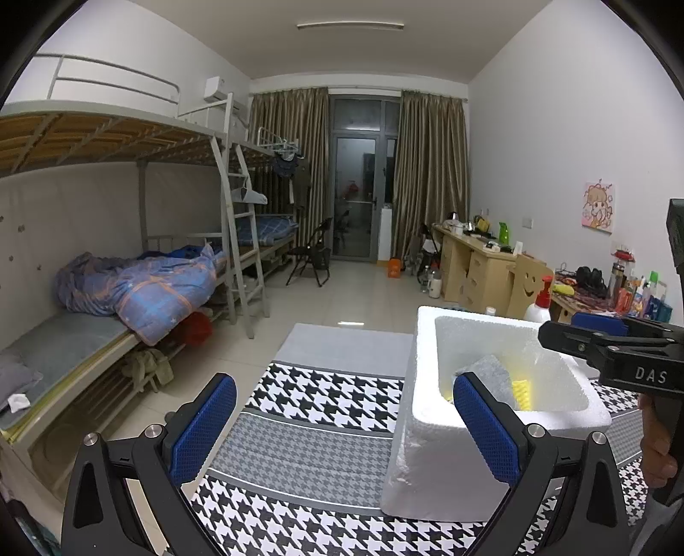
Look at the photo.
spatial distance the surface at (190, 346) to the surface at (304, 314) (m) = 1.01
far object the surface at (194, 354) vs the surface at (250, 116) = surface at (250, 116)
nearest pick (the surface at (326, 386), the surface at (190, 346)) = surface at (326, 386)
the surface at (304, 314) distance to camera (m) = 2.28
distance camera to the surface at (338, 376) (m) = 0.42
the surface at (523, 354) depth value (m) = 0.26
